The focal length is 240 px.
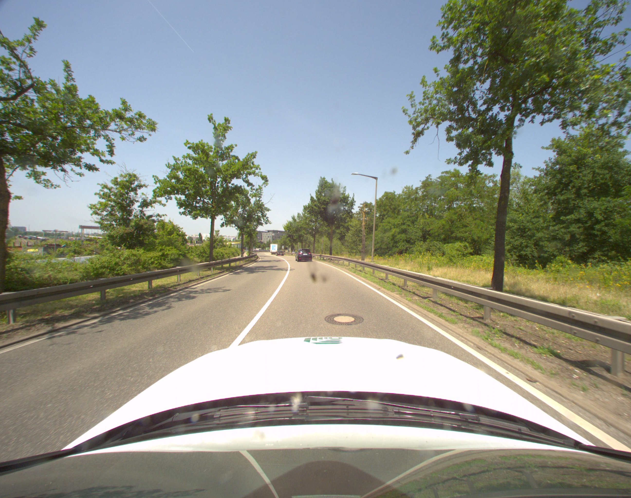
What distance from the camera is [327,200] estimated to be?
88.6 ft

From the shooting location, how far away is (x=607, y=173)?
1463 centimetres

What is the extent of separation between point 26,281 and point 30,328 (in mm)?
6002

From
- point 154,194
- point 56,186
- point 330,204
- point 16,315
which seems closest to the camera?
point 16,315

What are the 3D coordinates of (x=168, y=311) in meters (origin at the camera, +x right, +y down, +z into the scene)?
(-3.83, 1.60, 5.96)

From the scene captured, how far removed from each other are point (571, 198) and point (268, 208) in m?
27.7

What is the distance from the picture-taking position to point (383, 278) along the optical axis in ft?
36.0

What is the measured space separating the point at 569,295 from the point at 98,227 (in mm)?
21784

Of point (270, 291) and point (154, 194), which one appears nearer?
point (270, 291)

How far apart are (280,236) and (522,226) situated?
64.2 m

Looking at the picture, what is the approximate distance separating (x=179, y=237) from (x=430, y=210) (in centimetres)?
2886

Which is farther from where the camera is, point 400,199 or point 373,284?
point 400,199

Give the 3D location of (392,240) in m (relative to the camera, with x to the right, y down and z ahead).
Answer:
(10.41, -0.99, 33.91)

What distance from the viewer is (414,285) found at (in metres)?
9.20

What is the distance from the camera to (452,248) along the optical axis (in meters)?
22.5

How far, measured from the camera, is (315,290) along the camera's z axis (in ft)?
28.2

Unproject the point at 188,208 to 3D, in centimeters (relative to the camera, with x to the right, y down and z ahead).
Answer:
(-808, -239, 1452)

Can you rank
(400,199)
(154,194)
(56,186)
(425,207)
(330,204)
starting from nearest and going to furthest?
(56,186) → (154,194) → (330,204) → (425,207) → (400,199)

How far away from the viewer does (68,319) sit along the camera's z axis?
199 inches

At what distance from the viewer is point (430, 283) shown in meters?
6.26

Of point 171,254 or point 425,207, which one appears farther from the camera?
point 425,207

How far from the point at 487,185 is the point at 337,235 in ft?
148

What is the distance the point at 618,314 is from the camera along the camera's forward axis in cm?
545
